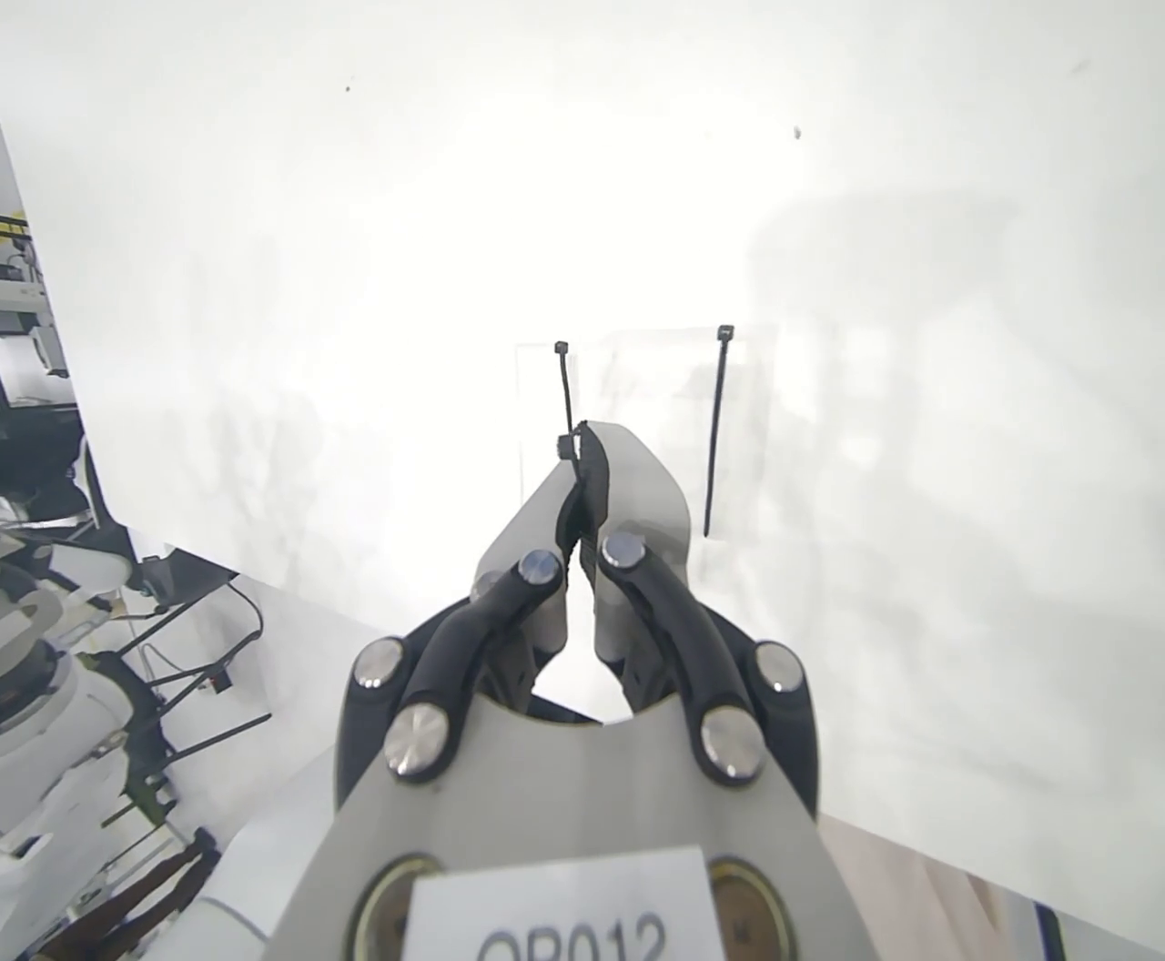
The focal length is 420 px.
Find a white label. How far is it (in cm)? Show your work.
Position in the image: (629, 905)
Endpoints: (410, 904), (713, 904)
Apparent span = 713 − 410 = 303 px
Real span ≈ 3.3 cm
Depth = focal length × real span ÷ apparent span = 420 × 3.3 ÷ 303 = 4.6 cm
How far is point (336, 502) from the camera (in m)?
0.311
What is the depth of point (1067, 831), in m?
0.155
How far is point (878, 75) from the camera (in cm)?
13.6
